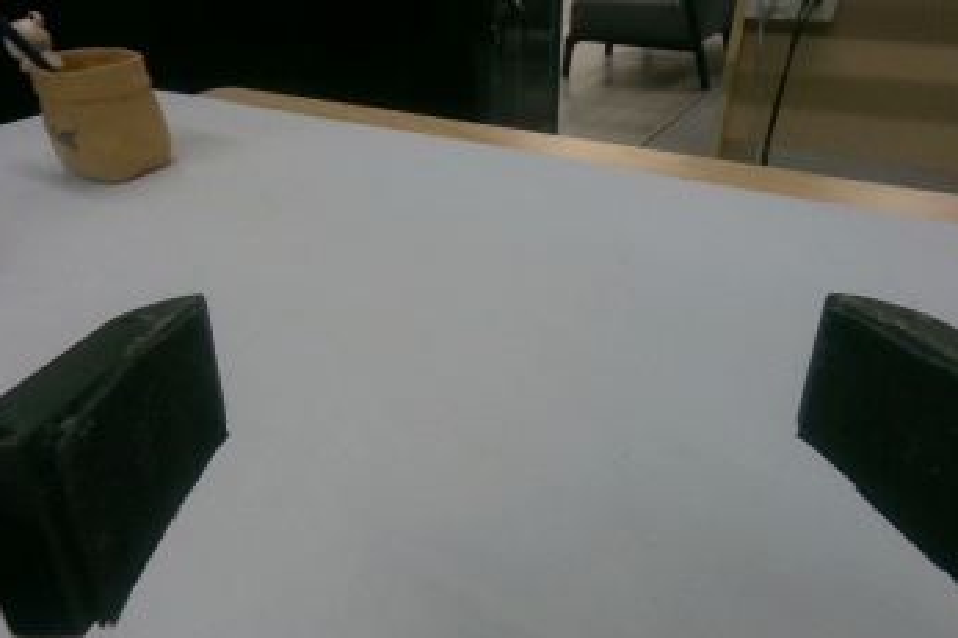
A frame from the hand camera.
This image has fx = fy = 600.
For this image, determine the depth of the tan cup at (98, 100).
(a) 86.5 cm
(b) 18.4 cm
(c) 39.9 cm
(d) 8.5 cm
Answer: c
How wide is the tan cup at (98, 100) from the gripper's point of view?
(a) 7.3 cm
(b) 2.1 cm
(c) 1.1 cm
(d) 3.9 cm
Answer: a
